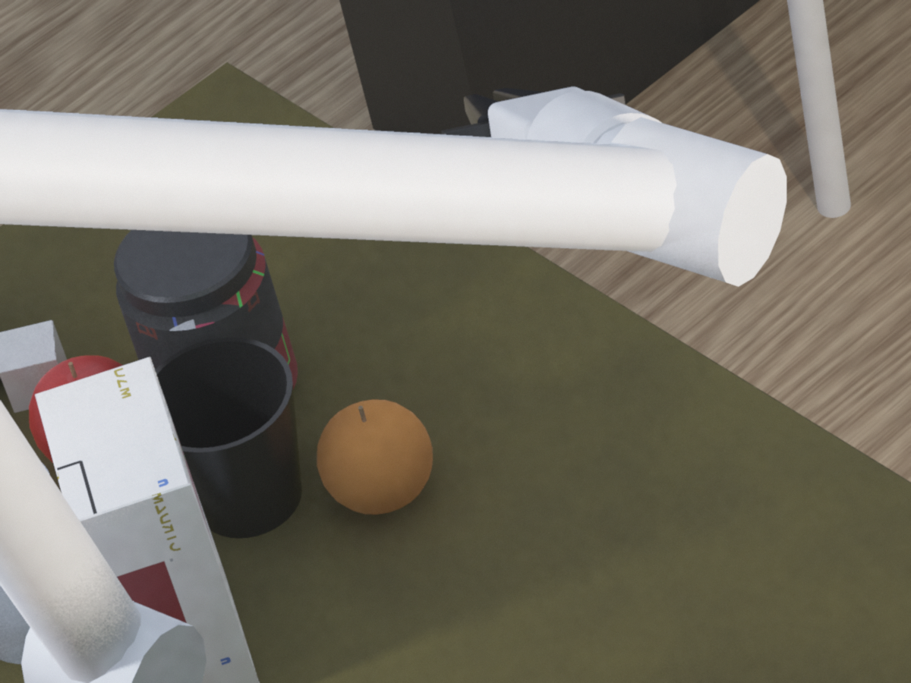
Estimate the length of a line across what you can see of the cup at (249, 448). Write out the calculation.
Real size ≈ 10.7 cm
Opposite edges: (212, 339), (276, 527)
Size in pixels = √((276 - 212)² + (527 - 339)²) = 199 px
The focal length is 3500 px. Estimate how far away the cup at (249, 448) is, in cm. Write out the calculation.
Distance from the camera = focal length · real size / size in pixels = 3500 · 10.7 / 199 = 188.2 cm
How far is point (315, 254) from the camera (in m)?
2.02
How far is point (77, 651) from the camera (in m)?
1.54
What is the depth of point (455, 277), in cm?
199.0
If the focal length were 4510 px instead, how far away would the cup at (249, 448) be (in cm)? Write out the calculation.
Distance from the camera = focal length · real size / size in pixels = 4510 · 10.7 / 199 = 242.5 cm
